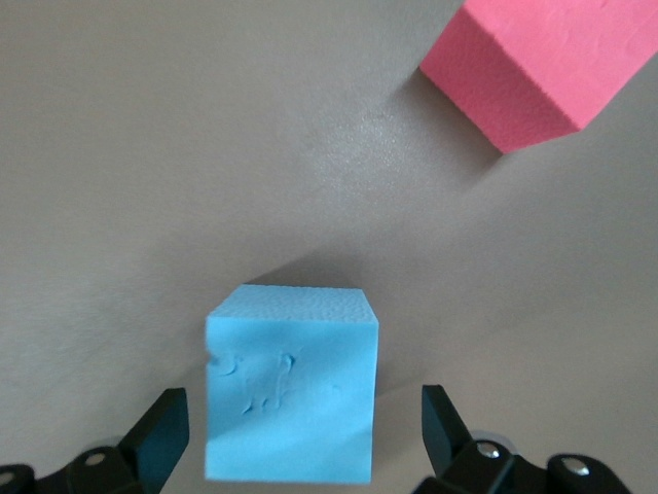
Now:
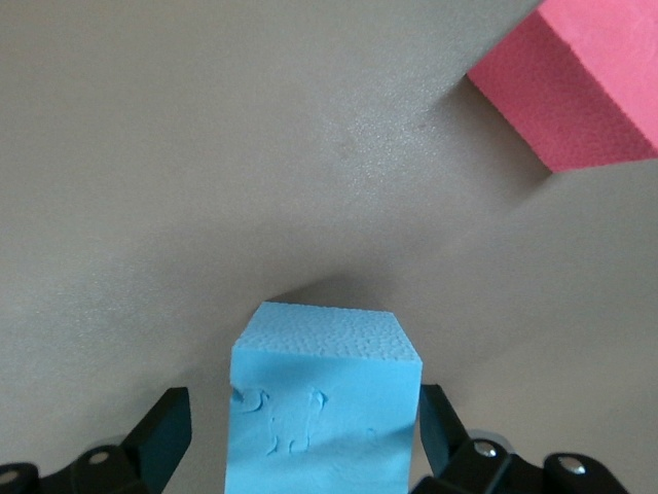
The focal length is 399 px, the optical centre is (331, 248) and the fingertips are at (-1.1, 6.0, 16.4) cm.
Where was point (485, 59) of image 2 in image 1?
[432, 51]
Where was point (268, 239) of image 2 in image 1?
[243, 226]
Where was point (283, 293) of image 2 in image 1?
[259, 276]
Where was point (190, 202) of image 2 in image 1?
[170, 195]
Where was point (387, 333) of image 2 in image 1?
[352, 304]
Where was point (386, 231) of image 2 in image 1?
[352, 213]
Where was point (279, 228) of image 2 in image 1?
[252, 215]
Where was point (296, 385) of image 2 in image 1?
[266, 348]
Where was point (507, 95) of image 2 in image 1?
[454, 83]
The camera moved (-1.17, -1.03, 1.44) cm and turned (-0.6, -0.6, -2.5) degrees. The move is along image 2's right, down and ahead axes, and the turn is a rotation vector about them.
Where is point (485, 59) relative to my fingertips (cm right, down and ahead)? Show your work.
Same point in image 1: (432, 51)
Lens distortion: small
Without the rotation = (432, 51) rotated by (0.6, 0.6, 2.5) degrees = (446, 50)
Disparity in x = 446 − 485 = -39 px
Pixels from centre = 446 − 331 = 115 px
Depth = (focal length × move right − pixels from centre × move ahead) / disparity = (399 × (-1.17) − 115 × 1.44) / (-39) = (-466.83 − 165.6) / (-39) = -632.43 / (-39) = 16.2 cm
Right of the camera = (x − centre x) × depth / focal length = (485 − 331) × 16.2 / 399 = 6.3 cm
Down from the camera = (y − centre y) × depth / focal length = (59 − 248) × 16.2 / 399 = -7.7 cm
Offset = (right, down, depth) − fingertips = (6.3, -7.7, 16.2) − (-1.1, 6.0, 16.4) = (7.4, -13.7, -0.2) cm
Between the fingers? no
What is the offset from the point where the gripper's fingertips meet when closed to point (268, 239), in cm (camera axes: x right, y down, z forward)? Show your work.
Same point in image 1: (243, 226)
Lens distortion: small
Without the rotation = (243, 226) rotated by (0.6, 0.6, 2.5) degrees = (248, 218)
Disparity in y = 218 − 239 = -21 px
Pixels from centre = 218 − 248 = -30 px
Depth = (focal length × move down − pixels from centre × move ahead) / disparity = (399 × (-1.03) − (-30) × 1.44) / (-21) = (-410.97 − (-43.2)) / (-21) = -367.77 / (-21) = 17.5 cm
Right of the camera = (x − centre x) × depth / focal length = (268 − 331) × 17.5 / 399 = -2.8 cm
Down from the camera = (y − centre y) × depth / focal length = (239 − 248) × 17.5 / 399 = -0.4 cm
Offset = (right, down, depth) − fingertips = (-2.8, -0.4, 17.5) − (-1.1, 6.0, 16.4) = (-1.7, -6.4, 1.1) cm
Between the fingers? no
